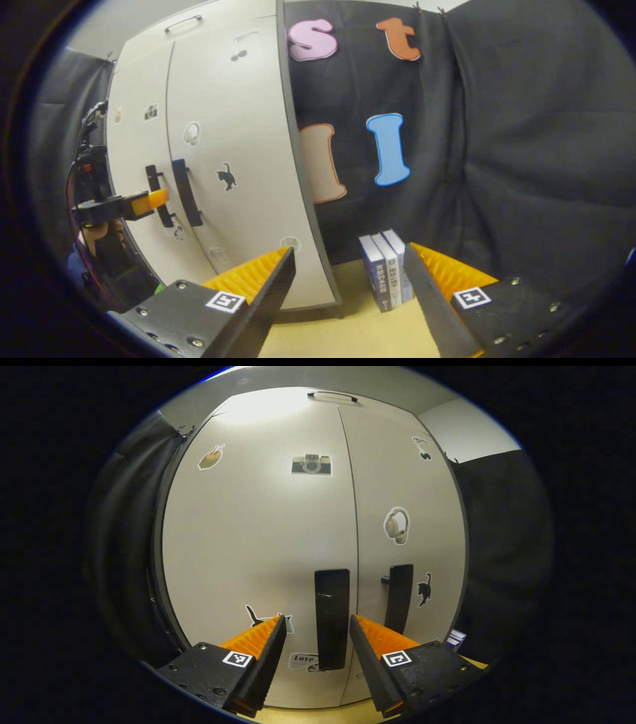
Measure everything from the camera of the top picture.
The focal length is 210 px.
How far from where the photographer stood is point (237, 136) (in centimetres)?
36.5

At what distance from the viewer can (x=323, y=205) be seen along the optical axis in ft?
2.558

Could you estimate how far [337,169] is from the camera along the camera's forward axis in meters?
0.757

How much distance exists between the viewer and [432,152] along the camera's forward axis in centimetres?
74.3

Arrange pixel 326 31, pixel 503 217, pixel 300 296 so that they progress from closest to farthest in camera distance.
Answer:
pixel 300 296, pixel 503 217, pixel 326 31

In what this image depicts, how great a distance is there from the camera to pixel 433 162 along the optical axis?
748mm

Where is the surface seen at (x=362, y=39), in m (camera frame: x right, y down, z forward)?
(0.167, -0.658, 0.680)

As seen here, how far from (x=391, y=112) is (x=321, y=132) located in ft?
0.966

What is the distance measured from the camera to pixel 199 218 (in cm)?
38.0

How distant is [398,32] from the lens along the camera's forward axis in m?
0.676

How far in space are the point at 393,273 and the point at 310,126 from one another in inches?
23.08

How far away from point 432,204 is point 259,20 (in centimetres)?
97.0

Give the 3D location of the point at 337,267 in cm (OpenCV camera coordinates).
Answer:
(7.0, 42.8, 81.4)

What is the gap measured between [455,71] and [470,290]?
1022 millimetres

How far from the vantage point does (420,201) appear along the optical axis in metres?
0.792

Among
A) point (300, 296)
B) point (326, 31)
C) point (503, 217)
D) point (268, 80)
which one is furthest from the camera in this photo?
point (326, 31)

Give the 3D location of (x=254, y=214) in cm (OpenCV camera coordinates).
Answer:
(-12.5, 7.9, 39.2)

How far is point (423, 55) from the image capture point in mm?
687

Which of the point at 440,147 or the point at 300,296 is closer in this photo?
the point at 300,296

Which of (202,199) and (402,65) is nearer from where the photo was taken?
(202,199)

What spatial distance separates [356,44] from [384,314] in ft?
3.656

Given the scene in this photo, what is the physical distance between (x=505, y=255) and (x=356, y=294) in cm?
62.4

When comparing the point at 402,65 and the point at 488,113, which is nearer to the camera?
the point at 488,113
